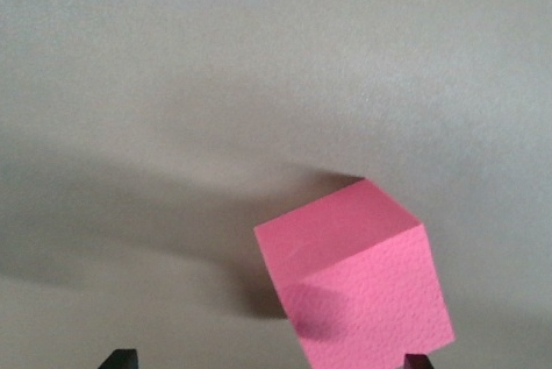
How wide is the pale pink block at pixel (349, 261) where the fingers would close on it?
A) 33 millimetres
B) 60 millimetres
B
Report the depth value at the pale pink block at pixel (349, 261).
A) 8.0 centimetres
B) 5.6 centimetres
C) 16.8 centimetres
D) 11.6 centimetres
C
